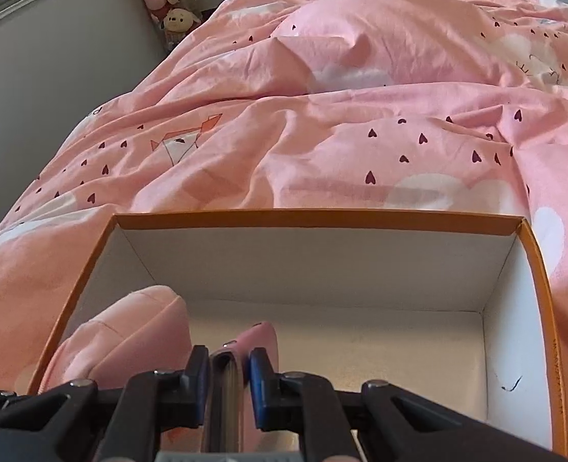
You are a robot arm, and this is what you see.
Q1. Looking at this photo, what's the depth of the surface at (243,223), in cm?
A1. The range from the camera to the surface at (243,223) is 25.7 centimetres.

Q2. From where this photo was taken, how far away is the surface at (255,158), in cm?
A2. Looking through the camera, the surface at (255,158) is about 44.0 centimetres away.

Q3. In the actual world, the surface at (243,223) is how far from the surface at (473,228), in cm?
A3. The estimated distance from the surface at (473,228) to the surface at (243,223) is 15.3 centimetres.

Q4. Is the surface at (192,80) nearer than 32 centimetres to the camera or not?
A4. No

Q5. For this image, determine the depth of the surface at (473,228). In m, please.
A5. The camera sees the surface at (473,228) at a depth of 0.226 metres.

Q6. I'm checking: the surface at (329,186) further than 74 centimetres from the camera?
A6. No

